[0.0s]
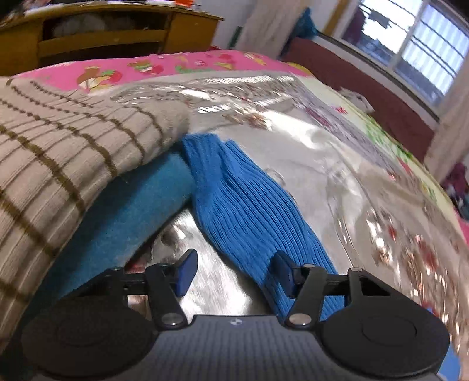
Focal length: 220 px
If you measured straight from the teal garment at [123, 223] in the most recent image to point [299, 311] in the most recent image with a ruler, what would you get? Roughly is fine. 111 mm.
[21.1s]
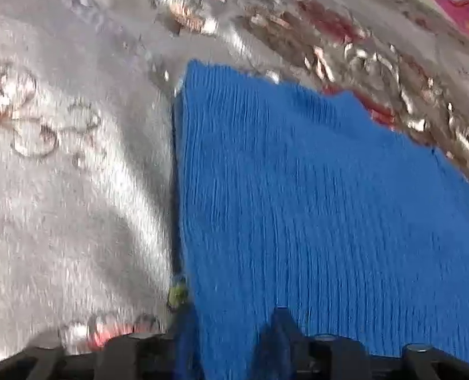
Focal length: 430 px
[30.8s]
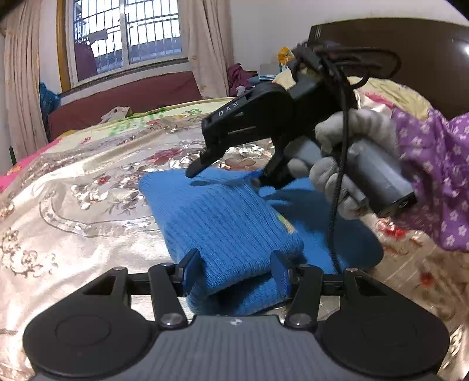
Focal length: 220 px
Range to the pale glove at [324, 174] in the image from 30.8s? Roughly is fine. 158 mm.
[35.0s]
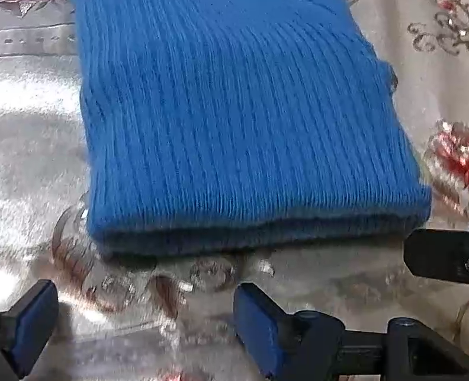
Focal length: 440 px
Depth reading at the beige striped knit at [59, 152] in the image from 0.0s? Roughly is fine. 70 mm.
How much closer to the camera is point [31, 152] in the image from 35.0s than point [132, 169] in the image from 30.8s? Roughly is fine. 235 mm.
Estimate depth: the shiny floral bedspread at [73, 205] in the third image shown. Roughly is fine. 323 mm.
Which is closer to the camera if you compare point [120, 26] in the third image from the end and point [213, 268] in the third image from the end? Point [213, 268] in the third image from the end.
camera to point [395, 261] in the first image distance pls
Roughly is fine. 256 mm.
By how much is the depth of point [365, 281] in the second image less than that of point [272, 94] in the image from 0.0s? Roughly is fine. 289 mm.
